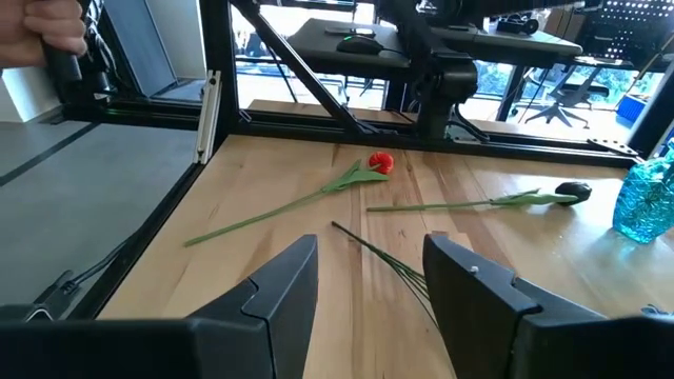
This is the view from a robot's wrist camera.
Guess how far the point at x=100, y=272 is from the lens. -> Around 316 millimeters
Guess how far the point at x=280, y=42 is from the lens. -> Around 521 millimeters
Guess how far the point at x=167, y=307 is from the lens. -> Around 298 millimeters
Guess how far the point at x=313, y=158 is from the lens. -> Around 551 millimeters
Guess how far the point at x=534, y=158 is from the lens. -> Around 622 millimeters
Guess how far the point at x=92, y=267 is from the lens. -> Around 302 millimeters
